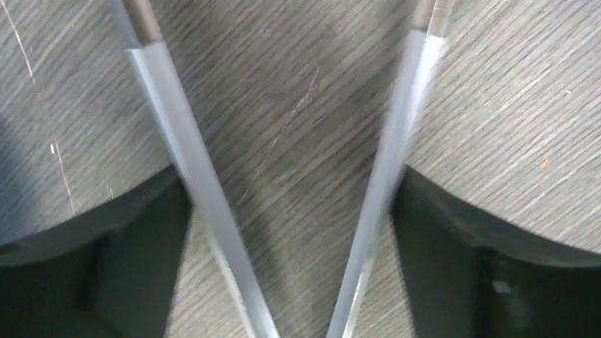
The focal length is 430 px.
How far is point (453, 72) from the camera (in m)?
0.141
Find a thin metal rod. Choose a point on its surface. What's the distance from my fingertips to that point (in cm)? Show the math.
Where the fingertips would meet: at (289, 172), depth ≈ 14.9 cm
Thin metal rod: at (170, 94), depth ≈ 14.2 cm
Forward = object depth - fingertip depth = 14.2 - 14.9 = -0.7 cm
Right of the fingertips ≈ -3.9 cm
Down from the fingertips ≈ -2.7 cm
Total distance = √(forward² + right² + down²) = √((-0.7)² + (-3.9)² + (-2.7)²) = 4.8 cm
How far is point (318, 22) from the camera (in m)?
0.138
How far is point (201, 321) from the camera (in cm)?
16.8
